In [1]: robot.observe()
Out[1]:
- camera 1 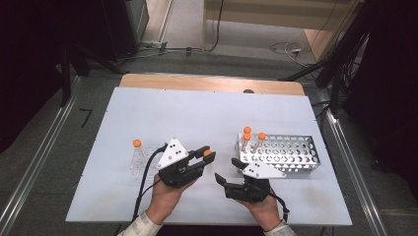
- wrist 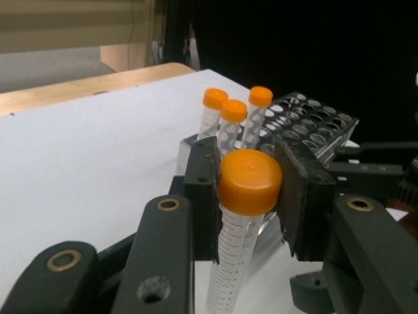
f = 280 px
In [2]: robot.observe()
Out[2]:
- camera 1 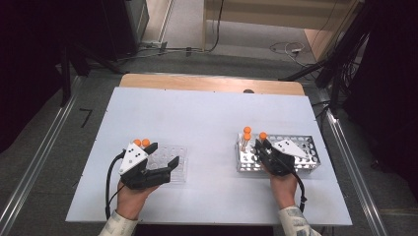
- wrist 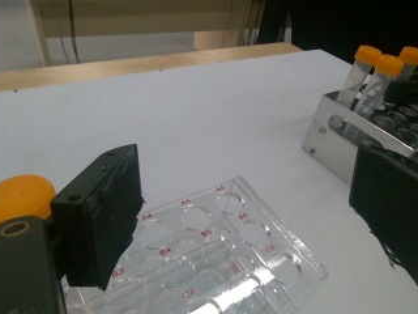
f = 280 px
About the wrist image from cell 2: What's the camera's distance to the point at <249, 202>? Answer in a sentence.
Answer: The point at <249, 202> has a depth from the camera of 173 mm.
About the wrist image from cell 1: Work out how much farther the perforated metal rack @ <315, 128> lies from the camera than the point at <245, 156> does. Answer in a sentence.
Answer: How much farther the perforated metal rack @ <315, 128> is than the point at <245, 156> from the camera: 227 mm.
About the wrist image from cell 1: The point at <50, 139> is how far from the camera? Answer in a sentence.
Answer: The photo places the point at <50, 139> at a depth of 355 mm.
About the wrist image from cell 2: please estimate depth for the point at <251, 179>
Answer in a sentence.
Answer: The camera sees the point at <251, 179> at a depth of 292 mm.
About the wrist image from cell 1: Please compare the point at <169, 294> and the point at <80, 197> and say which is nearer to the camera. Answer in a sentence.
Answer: Between the point at <169, 294> and the point at <80, 197>, the lens is nearest to the point at <169, 294>.
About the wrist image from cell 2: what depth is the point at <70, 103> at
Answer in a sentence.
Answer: The distance between the camera and the point at <70, 103> comes out to 354 mm.
